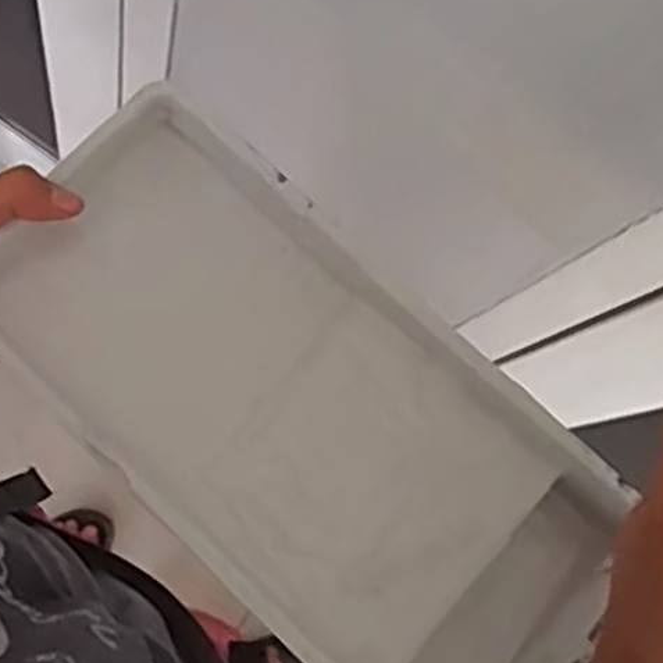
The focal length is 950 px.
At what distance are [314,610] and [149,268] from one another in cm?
17.7

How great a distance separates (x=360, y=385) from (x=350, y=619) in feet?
0.339

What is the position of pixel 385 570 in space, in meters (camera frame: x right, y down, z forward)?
(0.022, 0.106, 0.449)

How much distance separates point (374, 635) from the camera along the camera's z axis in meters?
0.441

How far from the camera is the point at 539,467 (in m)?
0.471

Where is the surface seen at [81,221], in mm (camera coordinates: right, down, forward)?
(-125, -55, 460)

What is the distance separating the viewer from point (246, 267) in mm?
479

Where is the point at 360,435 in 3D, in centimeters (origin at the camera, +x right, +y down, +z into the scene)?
(1.2, 4.8, 46.2)

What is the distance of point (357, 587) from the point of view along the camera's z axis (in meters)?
0.445

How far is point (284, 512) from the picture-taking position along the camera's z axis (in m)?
0.448

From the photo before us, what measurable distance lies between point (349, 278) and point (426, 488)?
4.15 inches

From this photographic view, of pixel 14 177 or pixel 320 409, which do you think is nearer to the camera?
pixel 14 177

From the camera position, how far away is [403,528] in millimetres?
455

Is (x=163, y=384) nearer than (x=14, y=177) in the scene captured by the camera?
No

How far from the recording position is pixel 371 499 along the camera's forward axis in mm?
456

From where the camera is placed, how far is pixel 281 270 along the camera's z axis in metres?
0.480

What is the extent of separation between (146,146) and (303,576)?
21.9 centimetres

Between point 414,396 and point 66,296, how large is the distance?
0.576 feet

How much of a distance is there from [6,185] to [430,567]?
25.8 cm

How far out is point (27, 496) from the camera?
0.648m
